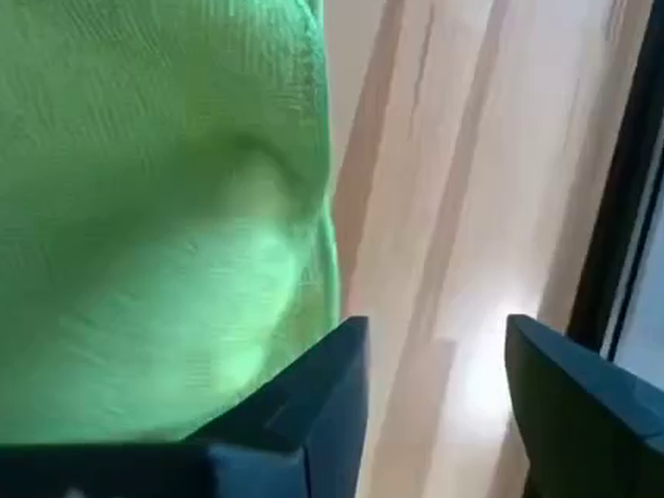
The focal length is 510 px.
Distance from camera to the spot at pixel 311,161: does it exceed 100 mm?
yep
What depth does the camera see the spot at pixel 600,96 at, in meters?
around 0.217 m
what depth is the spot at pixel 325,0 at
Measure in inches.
around 6.0 in
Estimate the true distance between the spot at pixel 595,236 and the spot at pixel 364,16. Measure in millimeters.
around 152 mm
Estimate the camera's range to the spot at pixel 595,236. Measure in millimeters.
around 231 mm
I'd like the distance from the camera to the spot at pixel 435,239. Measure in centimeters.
around 18.7 cm
